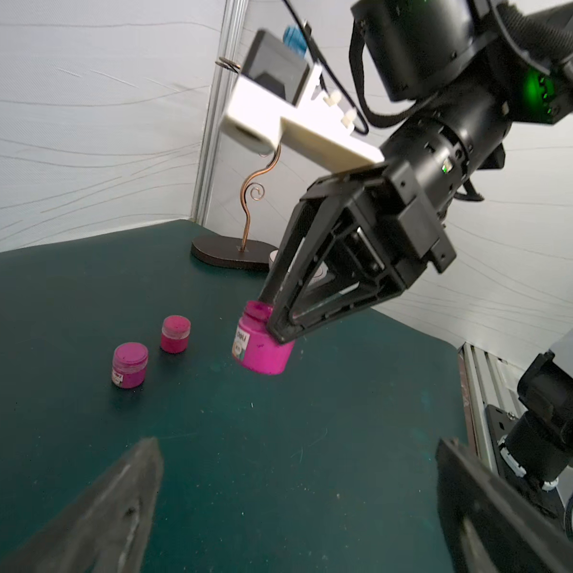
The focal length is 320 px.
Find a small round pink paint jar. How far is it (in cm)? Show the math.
Pixel: (262, 352)
Endpoints: (237, 329), (292, 349)
Size in the image = sqrt((292 - 237)**2 + (349 - 329)**2) = 59 px
Actual size ~ 3.4 cm
Depth = focal length * actual size / size in the image = 320 * 3.4 / 59 = 18.4 cm
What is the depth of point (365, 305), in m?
0.192
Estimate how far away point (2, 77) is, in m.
0.410
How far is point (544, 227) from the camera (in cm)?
60.9
